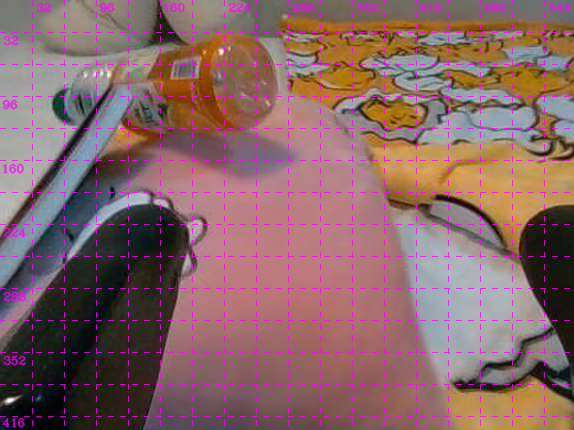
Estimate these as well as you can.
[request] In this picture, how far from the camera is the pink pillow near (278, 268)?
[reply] ~26.6 cm
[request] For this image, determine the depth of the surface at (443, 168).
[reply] ~49.8 cm
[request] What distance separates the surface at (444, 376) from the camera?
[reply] ~32.8 cm
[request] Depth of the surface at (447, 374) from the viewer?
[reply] ~33.1 cm
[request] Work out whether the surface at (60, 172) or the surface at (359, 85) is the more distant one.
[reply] The surface at (359, 85)
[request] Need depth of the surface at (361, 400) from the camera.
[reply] ~24.7 cm
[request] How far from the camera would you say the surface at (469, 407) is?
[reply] ~29.7 cm
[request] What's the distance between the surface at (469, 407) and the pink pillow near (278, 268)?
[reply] ~13.6 cm
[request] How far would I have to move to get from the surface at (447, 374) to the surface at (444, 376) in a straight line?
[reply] ~0.4 cm
